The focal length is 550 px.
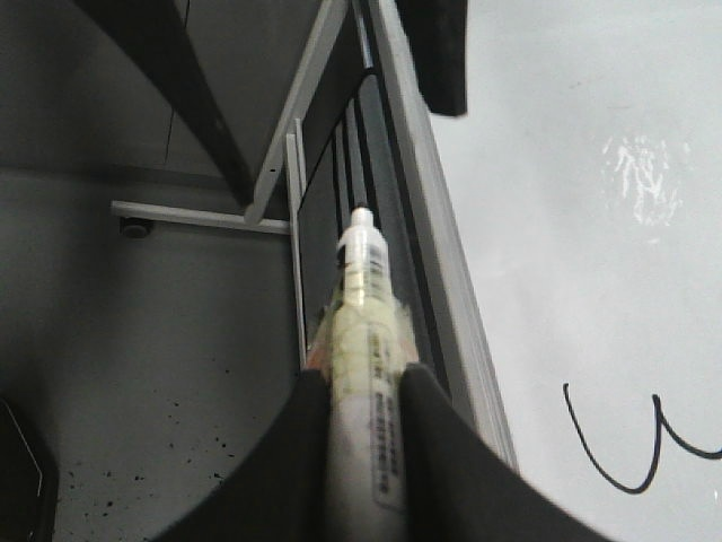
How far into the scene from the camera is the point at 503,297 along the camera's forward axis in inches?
13.88

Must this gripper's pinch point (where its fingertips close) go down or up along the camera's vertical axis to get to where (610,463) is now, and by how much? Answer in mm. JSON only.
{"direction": "down", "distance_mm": 73}

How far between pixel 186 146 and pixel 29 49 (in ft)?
1.033

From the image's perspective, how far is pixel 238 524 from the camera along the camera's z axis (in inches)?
2.53

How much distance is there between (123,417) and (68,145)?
21.26 inches

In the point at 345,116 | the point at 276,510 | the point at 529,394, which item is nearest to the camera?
the point at 276,510

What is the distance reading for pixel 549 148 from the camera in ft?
1.217

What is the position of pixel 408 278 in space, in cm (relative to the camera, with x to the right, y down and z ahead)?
(3.9, 1.7, 49.9)

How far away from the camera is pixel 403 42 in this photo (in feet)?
1.613

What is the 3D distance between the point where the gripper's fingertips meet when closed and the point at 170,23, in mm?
96

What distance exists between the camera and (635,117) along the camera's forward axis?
344mm

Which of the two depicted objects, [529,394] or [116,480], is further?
[116,480]

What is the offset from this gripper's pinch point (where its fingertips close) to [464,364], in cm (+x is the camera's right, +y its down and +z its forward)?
(6.1, 3.4, 22.9)

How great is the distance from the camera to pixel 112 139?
1.096 m

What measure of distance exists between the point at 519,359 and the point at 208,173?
3.287 ft

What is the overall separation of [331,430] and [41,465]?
96.1 centimetres

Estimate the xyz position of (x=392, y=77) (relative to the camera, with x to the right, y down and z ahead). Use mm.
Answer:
(24, -163, 498)

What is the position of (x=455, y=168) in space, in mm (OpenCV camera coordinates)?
(66, -67, 410)

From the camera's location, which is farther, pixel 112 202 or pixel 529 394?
pixel 112 202

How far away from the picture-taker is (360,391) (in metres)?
0.099

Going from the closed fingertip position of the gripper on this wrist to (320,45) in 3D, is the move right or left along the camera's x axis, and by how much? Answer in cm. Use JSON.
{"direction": "left", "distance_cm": 6.6}

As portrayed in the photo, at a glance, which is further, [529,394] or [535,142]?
[535,142]

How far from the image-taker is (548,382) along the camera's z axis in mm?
318

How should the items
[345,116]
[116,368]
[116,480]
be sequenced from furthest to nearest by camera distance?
[116,368], [116,480], [345,116]

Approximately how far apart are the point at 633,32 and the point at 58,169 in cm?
114.2

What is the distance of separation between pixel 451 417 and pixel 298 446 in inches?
1.02

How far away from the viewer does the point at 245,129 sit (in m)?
1.035
